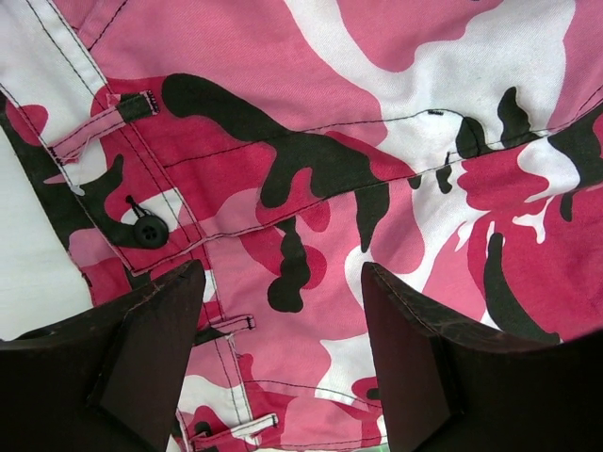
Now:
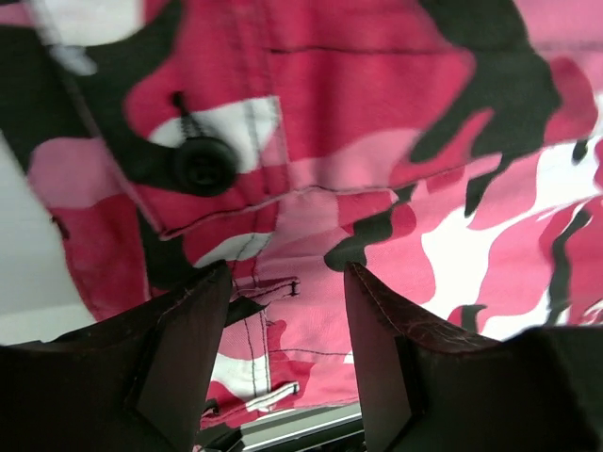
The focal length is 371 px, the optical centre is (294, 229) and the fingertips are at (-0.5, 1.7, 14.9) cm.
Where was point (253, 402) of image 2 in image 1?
[237, 428]
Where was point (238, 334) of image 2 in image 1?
[215, 363]
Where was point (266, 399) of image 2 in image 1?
[248, 426]
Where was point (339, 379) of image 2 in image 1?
[322, 420]
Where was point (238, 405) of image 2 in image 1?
[225, 430]
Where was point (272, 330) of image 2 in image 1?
[242, 362]
